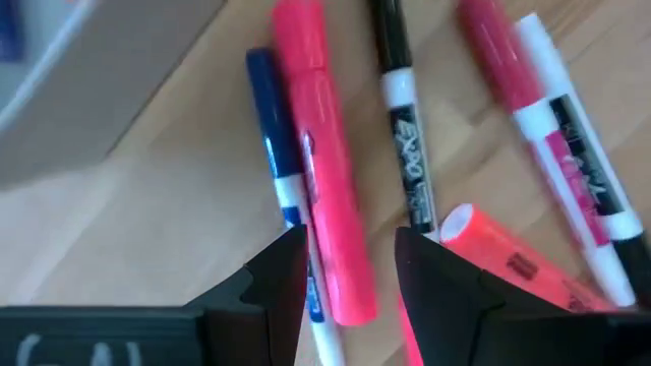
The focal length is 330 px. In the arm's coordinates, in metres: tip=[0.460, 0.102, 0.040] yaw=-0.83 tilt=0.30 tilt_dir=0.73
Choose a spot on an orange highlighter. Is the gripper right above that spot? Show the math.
Orange highlighter: pixel (509, 253)
Going straight down, the gripper lands at: (355, 237)
Offset right in the image ≈ 0.055 m
Offset up in the image ≈ -0.006 m
Image right, in the arm's axes = (cos(yaw), sin(yaw)) = (cos(-0.83), sin(-0.83)) = (0.675, -0.738)
Image up, in the arm's axes = (-sin(yaw), cos(yaw)) = (0.738, 0.675)
Move = offset right · image right + offset up · image up = 0.055 · (0.675, -0.738) + (-0.006) · (0.738, 0.675) = (0.033, -0.045) m
New position = tip + move = (0.460, 0.102) + (0.033, -0.045) = (0.493, 0.057) m
Distance to move = √(0.033² + (-0.045)²) = 0.056 m
Lined up (within 0.02 m)? 0.056 ≥ 0.02, so no
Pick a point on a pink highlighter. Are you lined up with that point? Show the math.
Pink highlighter: pixel (326, 174)
Going straight down, the gripper lands at: (355, 237)
Offset right in the image ≈ -0.011 m
Offset up in the image ≈ 0.022 m
Image right, in the arm's axes = (cos(yaw), sin(yaw)) = (cos(-0.83), sin(-0.83)) = (0.675, -0.738)
Image up, in the arm's axes = (-sin(yaw), cos(yaw)) = (0.738, 0.675)
Move = offset right · image right + offset up · image up = -0.011 · (0.675, -0.738) + 0.022 · (0.738, 0.675) = (0.009, 0.023) m
New position = tip + move = (0.460, 0.102) + (0.009, 0.023) = (0.469, 0.125) m
Distance to move = √(0.009² + 0.023²) = 0.025 m
Lined up (within 0.02 m)? 0.025 ≥ 0.02, so no
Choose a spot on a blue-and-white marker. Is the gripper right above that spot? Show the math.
Blue-and-white marker: pixel (275, 132)
Going straight down, the gripper lands at: (355, 237)
Offset right in the image ≈ -0.029 m
Offset up in the image ≈ 0.038 m
Image right, in the arm's axes = (cos(yaw), sin(yaw)) = (cos(-0.83), sin(-0.83)) = (0.675, -0.738)
Image up, in the arm's axes = (-sin(yaw), cos(yaw)) = (0.738, 0.675)
Move = offset right · image right + offset up · image up = -0.029 · (0.675, -0.738) + 0.038 · (0.738, 0.675) = (0.008, 0.047) m
New position = tip + move = (0.460, 0.102) + (0.008, 0.047) = (0.468, 0.149) m
Distance to move = √(0.008² + 0.047²) = 0.048 m
Lined up (within 0.02 m)? 0.048 ≥ 0.02, so no
